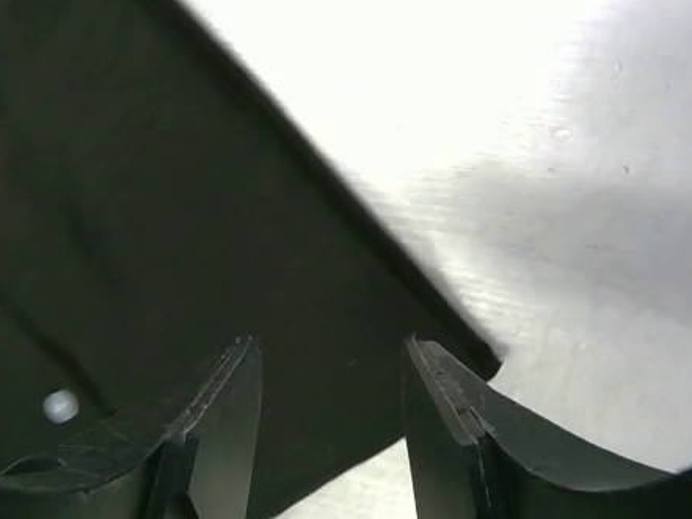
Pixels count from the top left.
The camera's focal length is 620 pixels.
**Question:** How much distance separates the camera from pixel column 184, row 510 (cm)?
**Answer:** 7.9 cm, roughly.

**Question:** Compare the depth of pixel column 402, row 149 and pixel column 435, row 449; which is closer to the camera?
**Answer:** Pixel column 435, row 449 is in front.

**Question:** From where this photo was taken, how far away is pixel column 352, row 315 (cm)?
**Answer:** Roughly 21.0 cm.

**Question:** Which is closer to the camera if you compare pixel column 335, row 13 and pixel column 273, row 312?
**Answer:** Pixel column 335, row 13 is closest.

